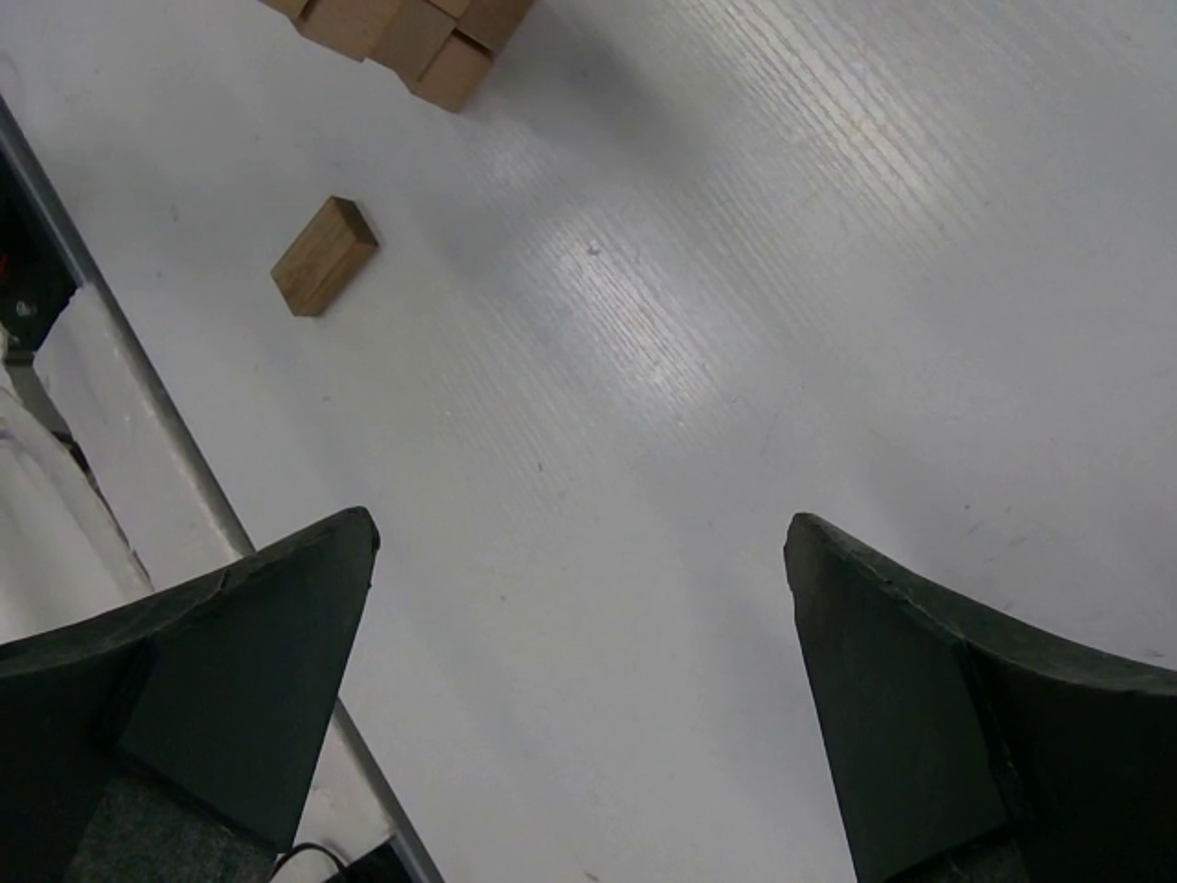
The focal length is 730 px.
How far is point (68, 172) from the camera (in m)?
0.48
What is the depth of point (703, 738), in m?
0.30
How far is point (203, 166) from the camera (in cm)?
41.6
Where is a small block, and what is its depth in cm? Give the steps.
Pixel: (333, 247)
Opposite edges: (298, 237), (351, 281)
Size in pixels = sqrt((351 - 298)**2 + (281 - 237)**2) = 69 px
Physical size ~ 3.4 cm
Distance = focal length * physical size / size in pixels = 730 * 3.4 / 69 = 36.0 cm
